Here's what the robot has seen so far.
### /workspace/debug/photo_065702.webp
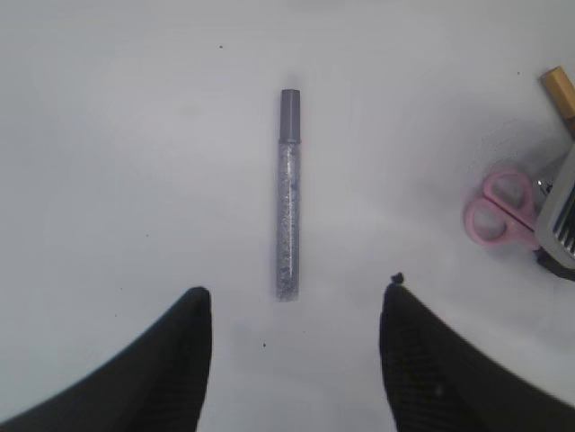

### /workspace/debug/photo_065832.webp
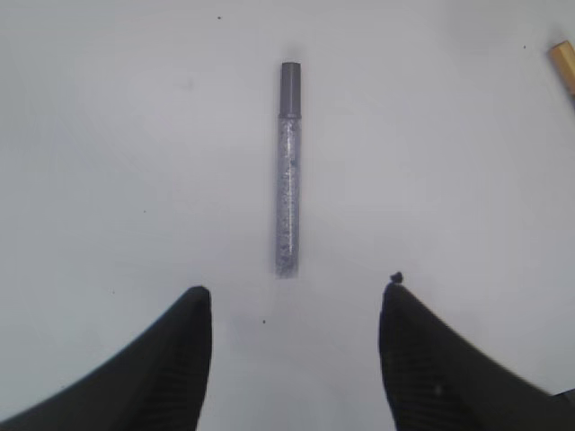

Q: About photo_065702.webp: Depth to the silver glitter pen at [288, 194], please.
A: Roughly 10.4 inches.
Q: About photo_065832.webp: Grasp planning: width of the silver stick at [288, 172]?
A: I'd say 0.6 inches.
